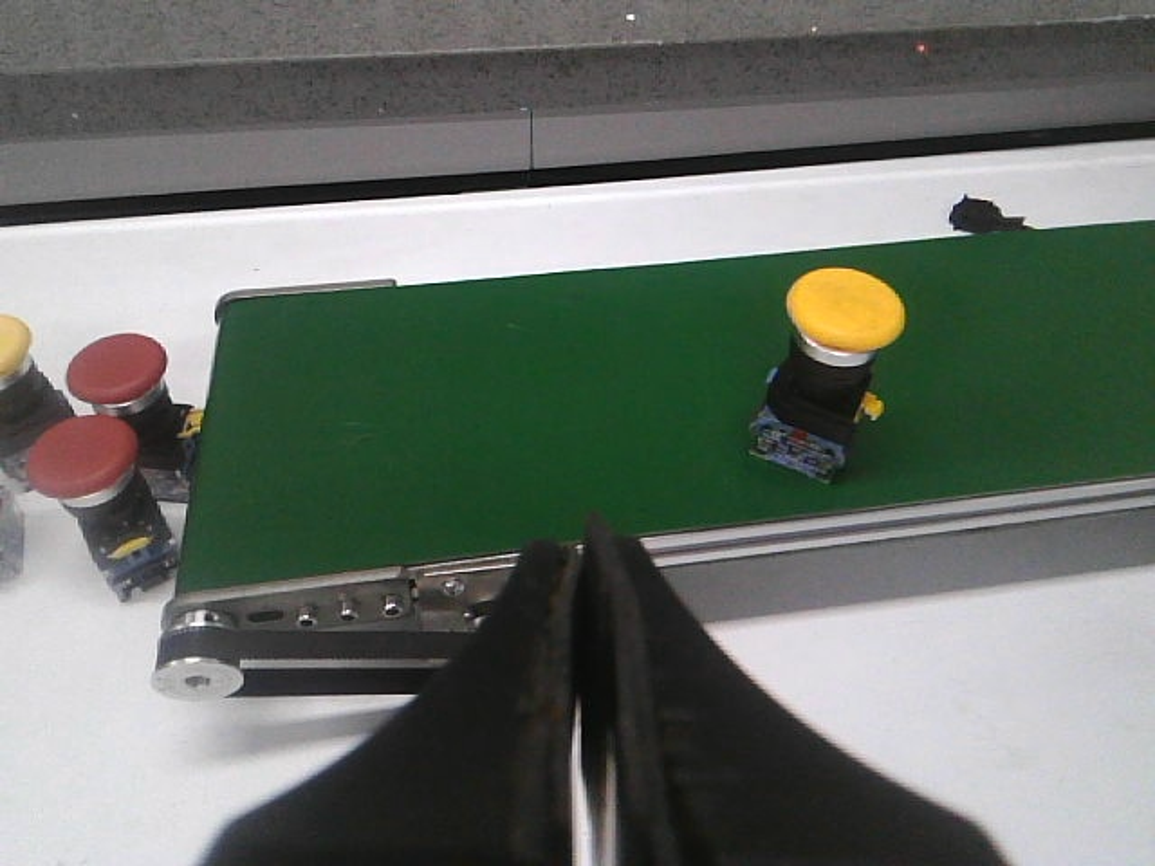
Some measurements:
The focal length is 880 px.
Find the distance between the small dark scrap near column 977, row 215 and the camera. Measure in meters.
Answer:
0.548m
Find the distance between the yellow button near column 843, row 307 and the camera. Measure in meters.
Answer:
0.293m
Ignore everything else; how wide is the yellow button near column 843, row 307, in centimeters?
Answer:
3.7cm
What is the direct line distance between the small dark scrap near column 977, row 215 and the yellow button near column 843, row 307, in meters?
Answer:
0.310m
